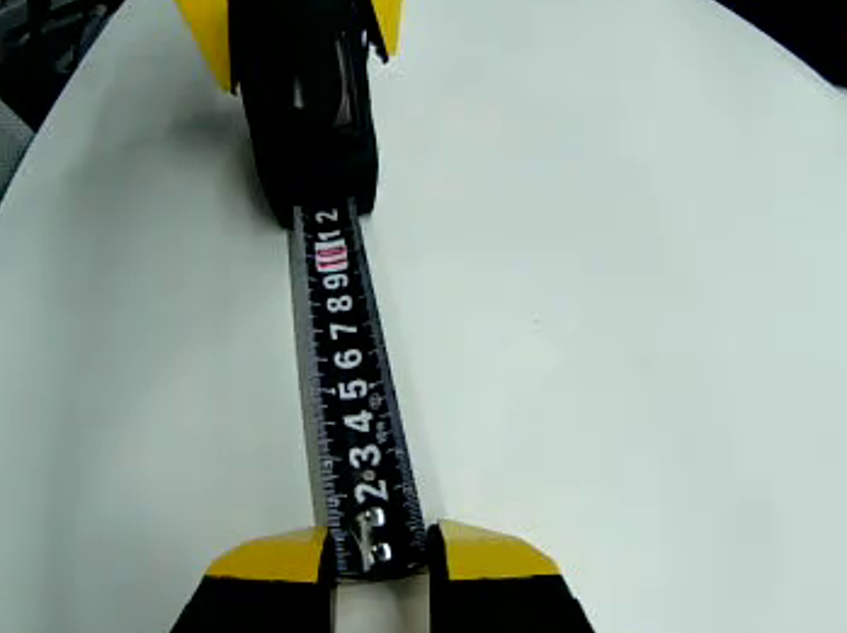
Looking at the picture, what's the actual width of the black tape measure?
2.5cm
